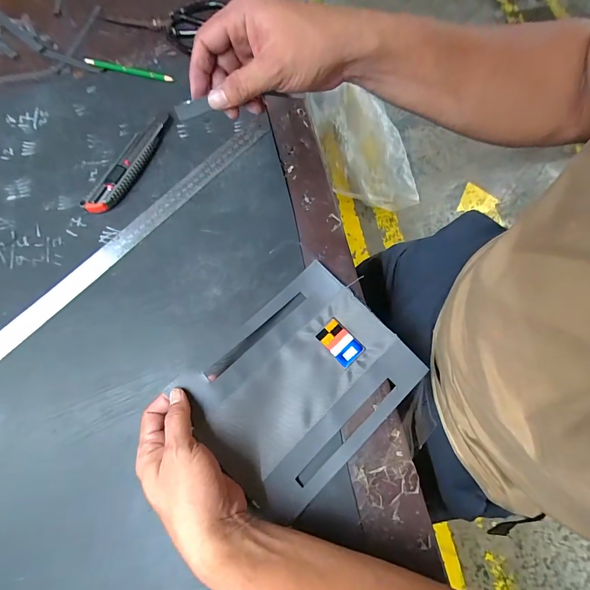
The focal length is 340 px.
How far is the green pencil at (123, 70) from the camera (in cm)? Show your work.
Edge pixels: (83, 61), (173, 79)
True span across the view ~ 13.4 cm
Span in the image = sqrt((173 - 83)**2 + (79 - 61)**2) = 92 px
Distance = focal length * true span / span in the image = 340 * 13.4 / 92 = 49.5 cm
